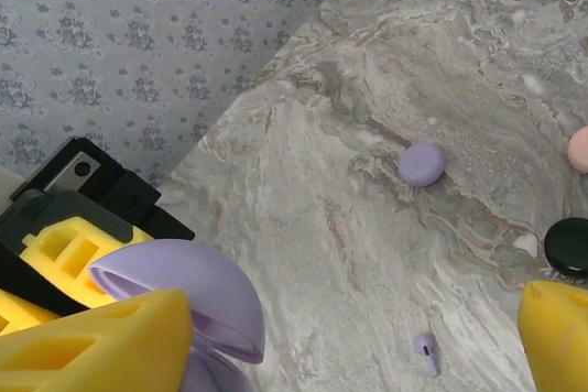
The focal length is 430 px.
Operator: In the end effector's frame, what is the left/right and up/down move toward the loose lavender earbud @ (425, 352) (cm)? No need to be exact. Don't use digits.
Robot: six centimetres right and twenty-four centimetres down
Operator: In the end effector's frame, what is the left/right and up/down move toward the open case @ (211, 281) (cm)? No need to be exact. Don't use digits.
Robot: three centimetres left and zero centimetres up
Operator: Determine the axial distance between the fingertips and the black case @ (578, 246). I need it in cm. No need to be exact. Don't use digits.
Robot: nineteen centimetres
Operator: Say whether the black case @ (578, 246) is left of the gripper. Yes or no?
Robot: no
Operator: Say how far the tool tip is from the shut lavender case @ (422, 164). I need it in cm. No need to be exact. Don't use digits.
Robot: thirty-six centimetres
